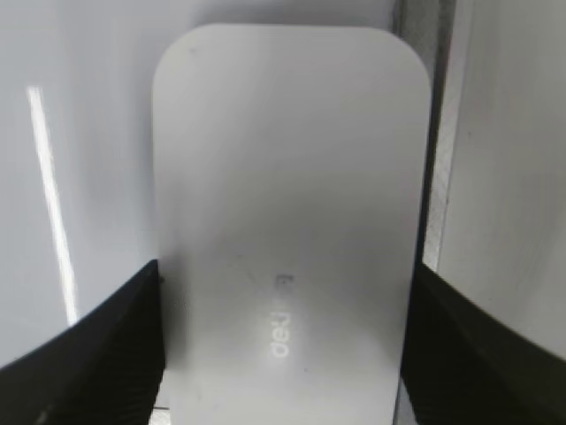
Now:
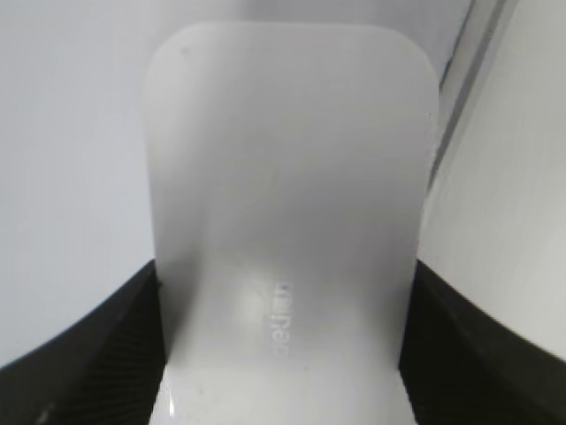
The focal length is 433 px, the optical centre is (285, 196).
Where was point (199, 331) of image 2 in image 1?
moved
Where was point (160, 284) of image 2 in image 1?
on the gripper
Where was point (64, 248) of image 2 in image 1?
out of view
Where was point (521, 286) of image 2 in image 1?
out of view
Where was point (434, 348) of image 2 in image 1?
on the gripper
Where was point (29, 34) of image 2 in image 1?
out of view
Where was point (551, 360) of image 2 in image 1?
on the gripper
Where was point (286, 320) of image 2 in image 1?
moved
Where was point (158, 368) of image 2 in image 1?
on the gripper
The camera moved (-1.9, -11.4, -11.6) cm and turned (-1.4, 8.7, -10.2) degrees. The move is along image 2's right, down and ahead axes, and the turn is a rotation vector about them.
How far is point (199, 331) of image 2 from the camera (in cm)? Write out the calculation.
In image 1: it moved, so can't triangulate
Estimated depth: about 11.6 cm
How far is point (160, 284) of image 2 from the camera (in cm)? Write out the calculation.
In image 1: it moves with the camera, so can't triangulate
Estimated depth: about 10.4 cm
